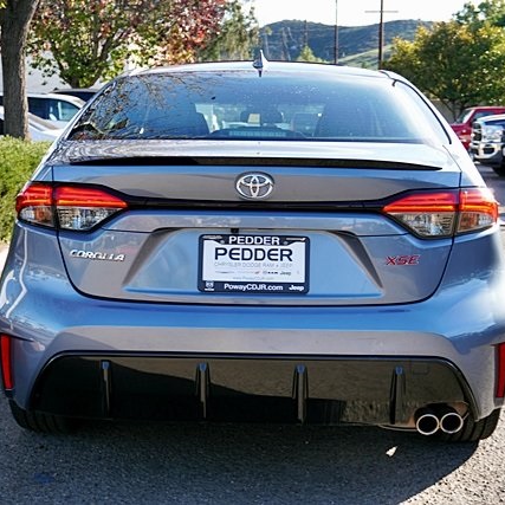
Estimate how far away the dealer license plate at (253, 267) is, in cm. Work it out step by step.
Endpoints: (198, 263), (309, 264)
Real span ≈ 31.2 cm
Span in pixels = √((309 - 198)² + (264 - 263)²) = 111 px
Focal length ≈ 940 px
Depth = focal length · real span / span in pixels = 940 · 31.2 / 111 = 264.2 cm
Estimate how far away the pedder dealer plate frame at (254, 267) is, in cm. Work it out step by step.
Endpoints: (198, 262), (309, 264)
Real span ≈ 31.0 cm
Span in pixels = √((309 - 198)² + (264 - 262)²) = 111 px
Depth = focal length · real span / span in pixels = 940 · 31.0 / 111 = 262.5 cm
